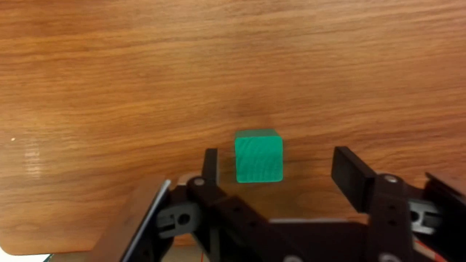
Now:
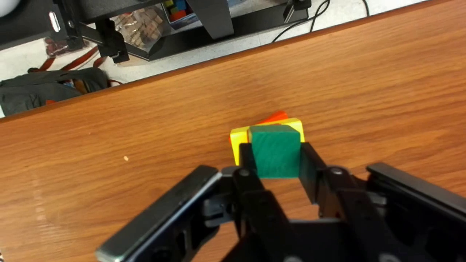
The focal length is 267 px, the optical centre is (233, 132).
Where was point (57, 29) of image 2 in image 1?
out of view
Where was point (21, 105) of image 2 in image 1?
out of view
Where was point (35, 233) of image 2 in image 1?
out of view
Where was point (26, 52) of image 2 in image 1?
out of view
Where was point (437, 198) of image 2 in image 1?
on the gripper
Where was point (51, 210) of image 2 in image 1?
out of view
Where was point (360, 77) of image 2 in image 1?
out of view
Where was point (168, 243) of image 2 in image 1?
on the gripper
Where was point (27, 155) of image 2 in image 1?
out of view
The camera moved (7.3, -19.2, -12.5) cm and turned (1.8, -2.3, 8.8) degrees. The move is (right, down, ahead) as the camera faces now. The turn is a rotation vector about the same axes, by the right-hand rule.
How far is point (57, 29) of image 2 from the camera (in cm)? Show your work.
Match in image 1: out of view, so can't triangulate
Depth by eye ≈ 26.5 cm
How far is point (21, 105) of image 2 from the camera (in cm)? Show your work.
Match in image 1: out of view, so can't triangulate
Depth by eye ≈ 89.8 cm
